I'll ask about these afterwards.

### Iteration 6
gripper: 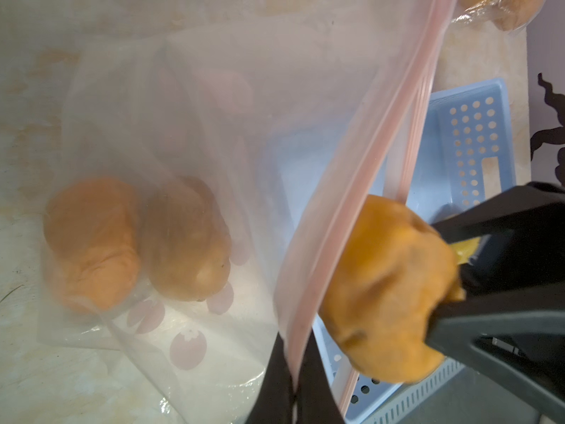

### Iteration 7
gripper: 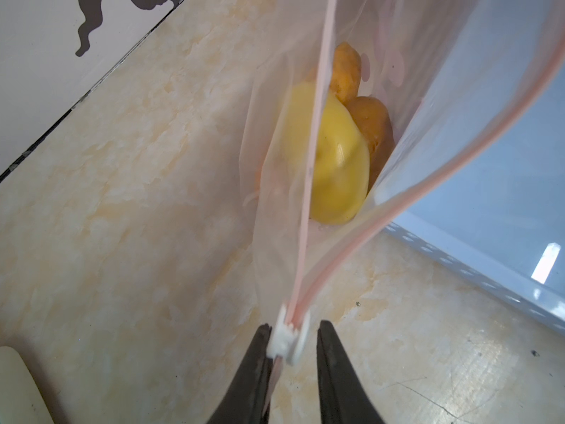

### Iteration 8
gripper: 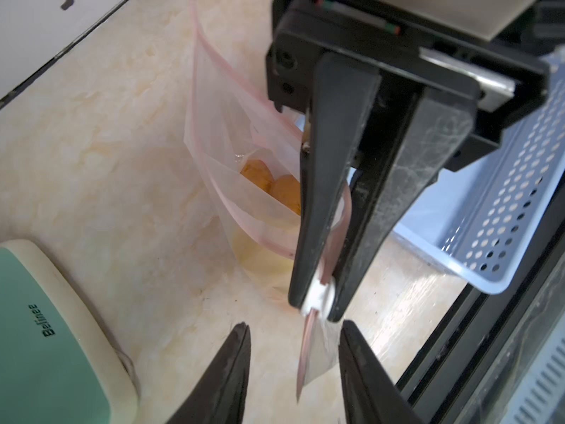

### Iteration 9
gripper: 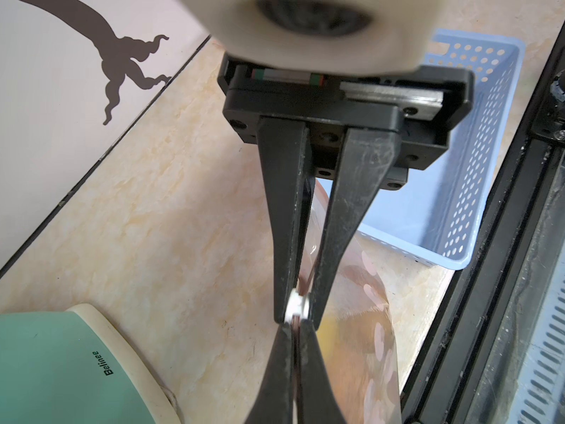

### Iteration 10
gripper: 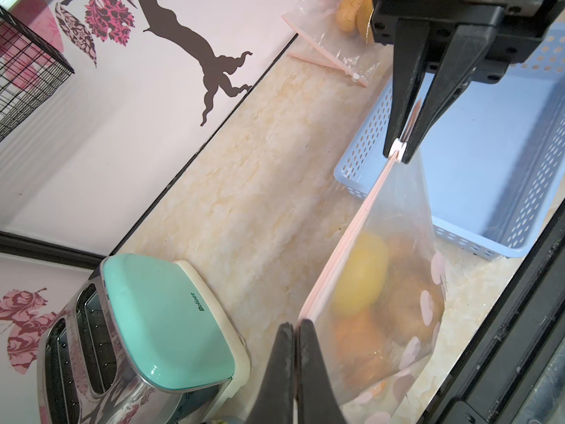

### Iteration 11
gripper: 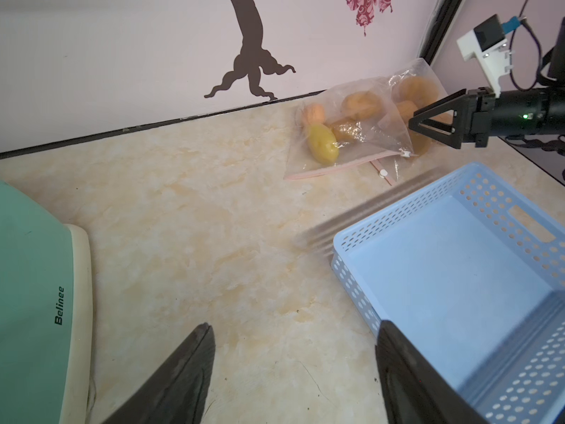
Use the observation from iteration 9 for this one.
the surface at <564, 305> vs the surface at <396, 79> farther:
surface at <564, 305>
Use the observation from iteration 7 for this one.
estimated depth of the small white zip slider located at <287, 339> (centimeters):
8.6
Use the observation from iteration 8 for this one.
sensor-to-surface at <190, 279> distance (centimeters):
32.6
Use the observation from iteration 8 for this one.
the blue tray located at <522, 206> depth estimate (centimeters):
23.7
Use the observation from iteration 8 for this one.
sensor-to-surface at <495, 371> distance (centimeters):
26.5
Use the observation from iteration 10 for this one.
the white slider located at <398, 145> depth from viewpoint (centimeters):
16.6
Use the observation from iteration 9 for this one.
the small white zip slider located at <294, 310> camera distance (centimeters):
10.1
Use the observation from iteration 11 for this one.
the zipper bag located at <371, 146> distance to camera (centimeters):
50.4
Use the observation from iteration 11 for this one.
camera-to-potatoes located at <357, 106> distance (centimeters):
51.2
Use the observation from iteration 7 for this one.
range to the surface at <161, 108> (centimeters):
33.0
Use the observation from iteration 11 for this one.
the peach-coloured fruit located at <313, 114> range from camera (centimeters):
52.9
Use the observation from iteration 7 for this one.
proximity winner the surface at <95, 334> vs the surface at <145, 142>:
surface at <95, 334>
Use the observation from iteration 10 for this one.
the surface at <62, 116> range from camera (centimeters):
50.9
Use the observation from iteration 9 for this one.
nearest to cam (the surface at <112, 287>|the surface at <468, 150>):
surface at <468, 150>
